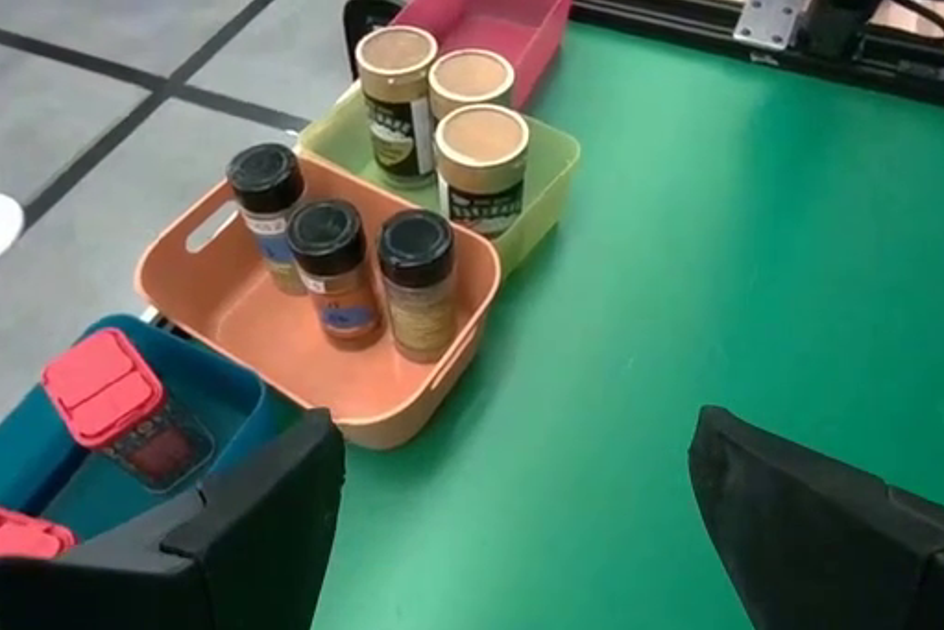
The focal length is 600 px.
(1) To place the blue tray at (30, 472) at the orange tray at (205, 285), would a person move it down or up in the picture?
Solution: up
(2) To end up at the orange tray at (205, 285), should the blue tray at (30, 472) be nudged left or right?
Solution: right
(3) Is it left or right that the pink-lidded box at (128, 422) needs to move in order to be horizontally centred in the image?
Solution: right
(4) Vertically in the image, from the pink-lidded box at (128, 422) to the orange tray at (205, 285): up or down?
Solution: up
